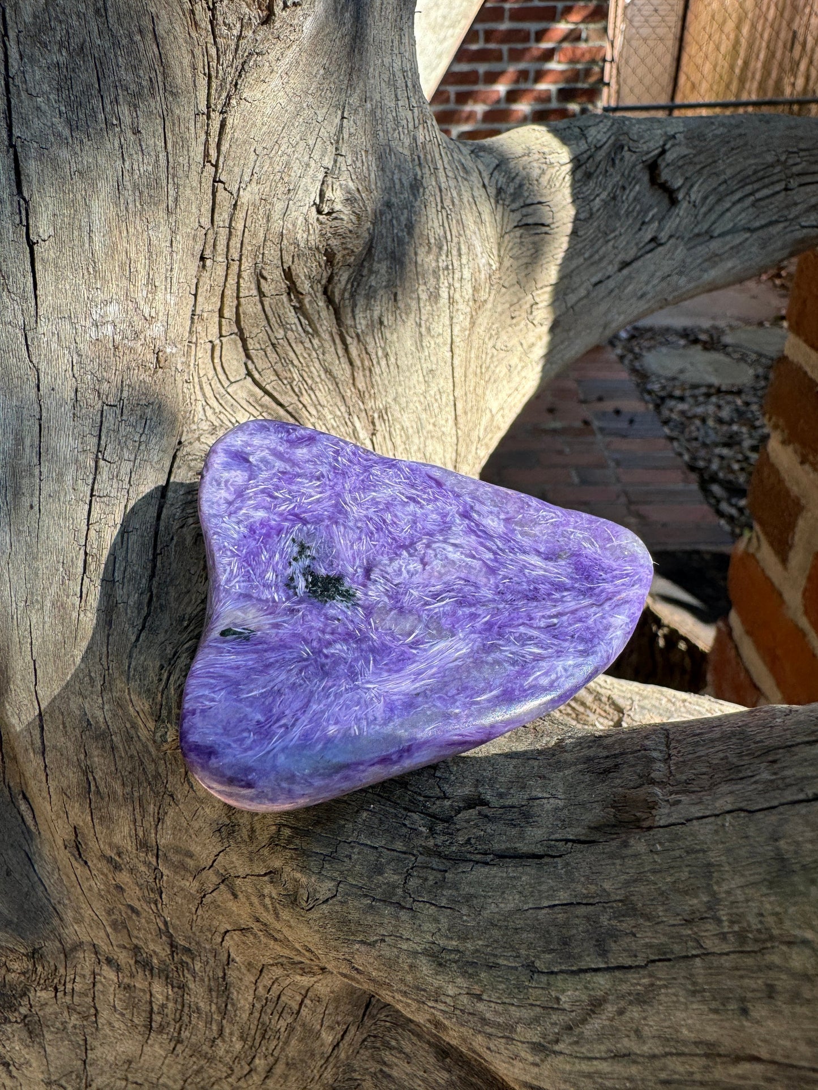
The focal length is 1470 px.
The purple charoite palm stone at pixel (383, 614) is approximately 0.05 m in width.
